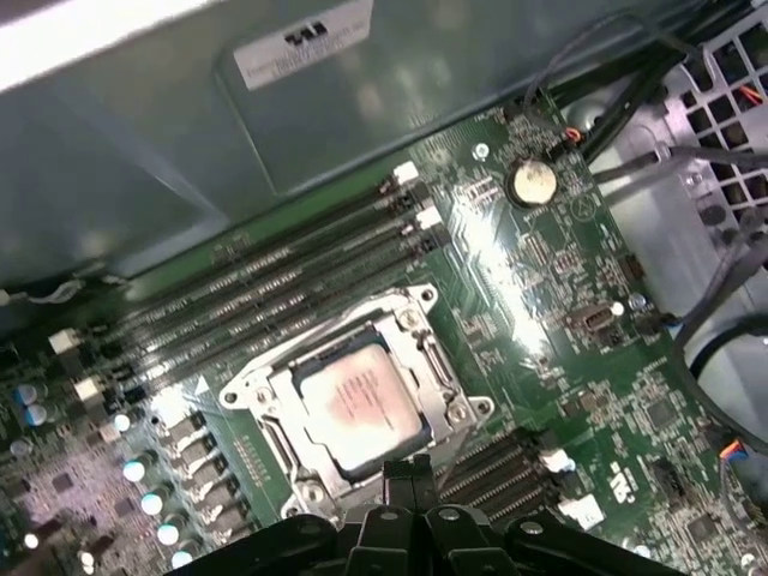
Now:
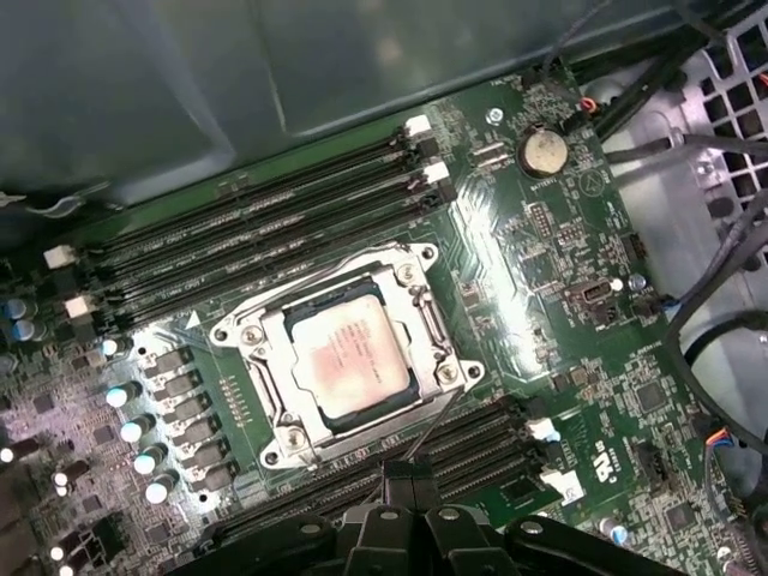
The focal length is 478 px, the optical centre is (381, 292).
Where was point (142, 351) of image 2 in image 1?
[154, 420]
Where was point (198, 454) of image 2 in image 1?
[220, 518]
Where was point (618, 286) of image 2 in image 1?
[619, 310]
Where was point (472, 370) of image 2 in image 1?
[482, 406]
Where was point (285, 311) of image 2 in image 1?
[291, 368]
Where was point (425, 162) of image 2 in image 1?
[417, 207]
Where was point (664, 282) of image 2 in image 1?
[663, 298]
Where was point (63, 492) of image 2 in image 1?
[90, 570]
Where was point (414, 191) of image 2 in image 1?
[408, 235]
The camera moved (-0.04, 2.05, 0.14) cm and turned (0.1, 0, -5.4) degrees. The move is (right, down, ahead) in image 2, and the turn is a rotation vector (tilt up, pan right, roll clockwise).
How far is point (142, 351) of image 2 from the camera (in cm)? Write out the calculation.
Same point in image 1: (154, 420)
Lens distortion: small
Corrected for the turn = (154, 420) rotated by (-0.1, 0, 5.4) degrees = (143, 399)
Shift in y = 399 - 351 = 48 px
Pixels from centre = 399 - 292 = 107 px
Depth = (focal length × move down - pixels from centre × move ahead) / shift = (478 × 2.05 - 107 × 0.14) / 48 = (979.9 - 14.98) / 48 = 964.92 / 48 = 20.1 cm
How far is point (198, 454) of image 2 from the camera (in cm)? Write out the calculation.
Same point in image 1: (220, 518)
Lens distortion: small
Corrected for the turn = (220, 518) rotated by (-0.1, 0, 5.4) degrees = (199, 503)
Shift in y = 503 - 454 = 49 px
Pixels from centre = 503 - 292 = 211 px
Depth = (focal length × move down - pixels from centre × move ahead) / shift = (478 × 2.05 - 211 × 0.14) / 49 = (979.9 - 29.54) / 49 = 950.36 / 49 = 19.4 cm
